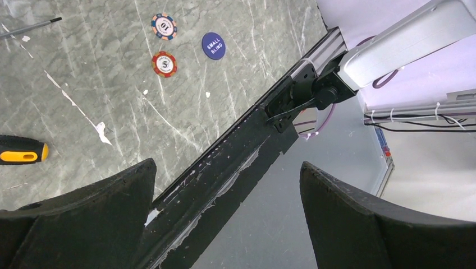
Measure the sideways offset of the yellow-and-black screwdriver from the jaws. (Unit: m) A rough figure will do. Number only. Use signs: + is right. -0.22
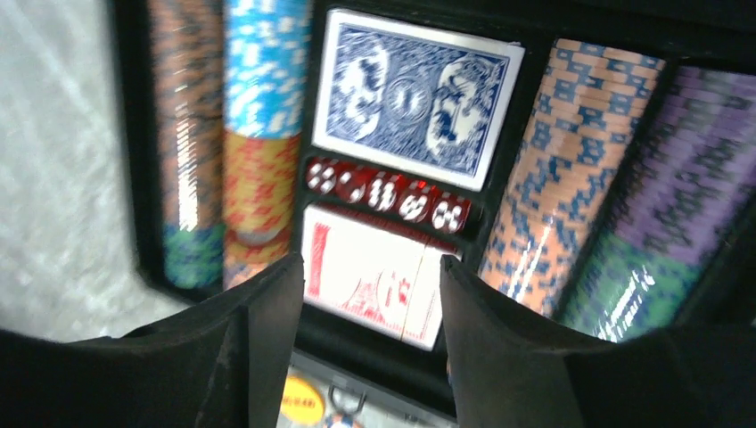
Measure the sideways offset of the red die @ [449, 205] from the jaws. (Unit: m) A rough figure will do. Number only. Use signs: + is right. 0.04
